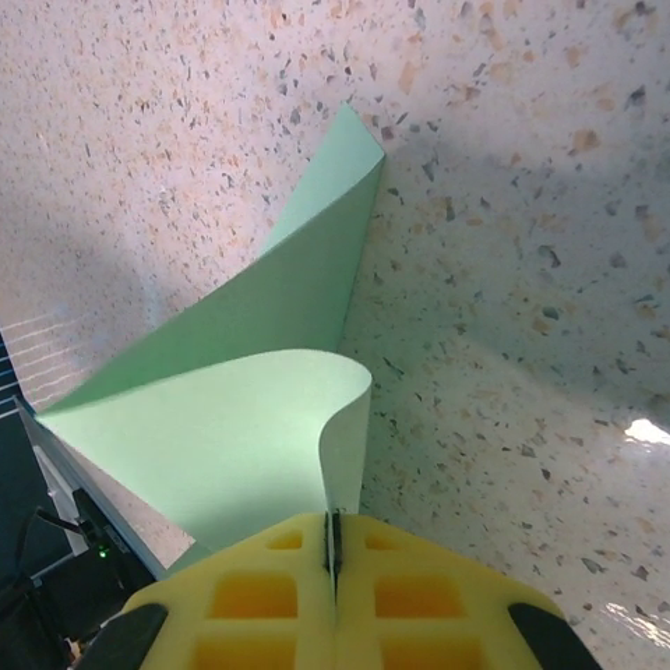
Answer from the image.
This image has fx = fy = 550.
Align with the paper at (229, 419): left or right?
Left.
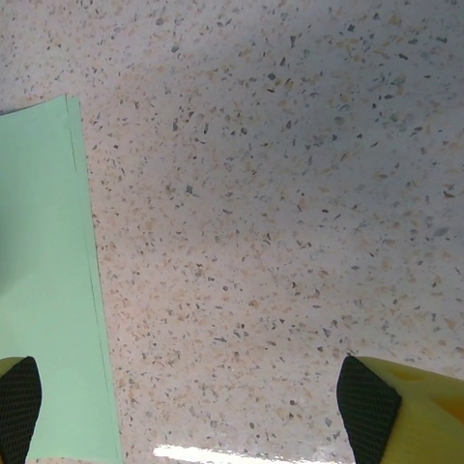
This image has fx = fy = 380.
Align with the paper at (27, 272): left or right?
Left.
